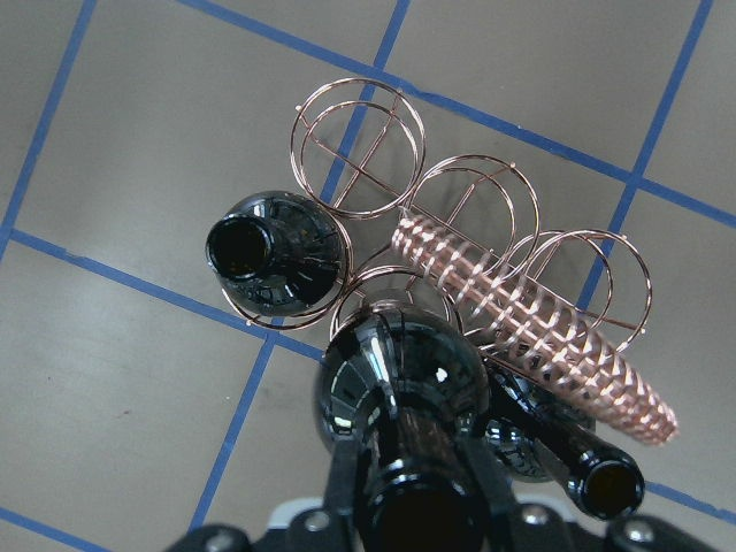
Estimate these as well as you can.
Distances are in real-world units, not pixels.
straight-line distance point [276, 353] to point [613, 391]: 29.1 cm
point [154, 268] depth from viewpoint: 45.2 cm
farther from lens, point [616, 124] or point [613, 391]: point [616, 124]
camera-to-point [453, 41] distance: 43.9 cm
